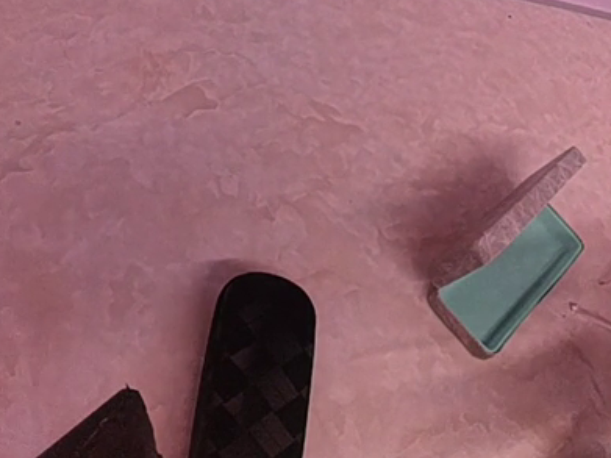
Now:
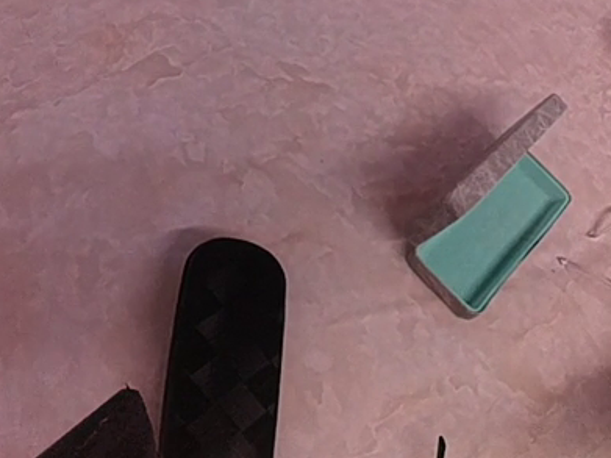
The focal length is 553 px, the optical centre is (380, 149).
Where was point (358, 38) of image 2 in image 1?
[387, 81]
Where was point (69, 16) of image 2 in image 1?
[107, 41]
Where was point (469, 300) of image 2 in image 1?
[486, 341]
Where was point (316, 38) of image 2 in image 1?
[347, 79]
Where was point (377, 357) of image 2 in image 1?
[397, 392]
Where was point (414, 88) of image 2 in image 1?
[439, 133]
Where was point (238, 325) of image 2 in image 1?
[270, 358]
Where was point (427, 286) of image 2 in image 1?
[446, 327]
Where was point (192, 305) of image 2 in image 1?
[227, 336]
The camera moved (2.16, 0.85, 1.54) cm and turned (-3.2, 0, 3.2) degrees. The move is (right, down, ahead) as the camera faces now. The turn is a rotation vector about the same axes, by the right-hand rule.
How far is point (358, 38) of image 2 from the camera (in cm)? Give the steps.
Match in image 1: (387, 81)
Lens distortion: small
Corrected for the turn = (387, 81) rotated by (3.2, 0, -3.2) degrees = (382, 49)
Parallax in x = 382 - 358 = 24 px
Pixels from centre = 382 - 380 = 2 px
Depth = (focal length × move right - pixels from centre × move ahead) / parallax = (553 × 2.16 - 2 × 1.54) / 24 = (1194.48 - 3.08) / 24 = 1191.4 / 24 = 49.6 cm
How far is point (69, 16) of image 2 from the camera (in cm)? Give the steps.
Match in image 1: (107, 41)
Lens distortion: too large to triangulate
Depth by eye ≈ 38.5 cm
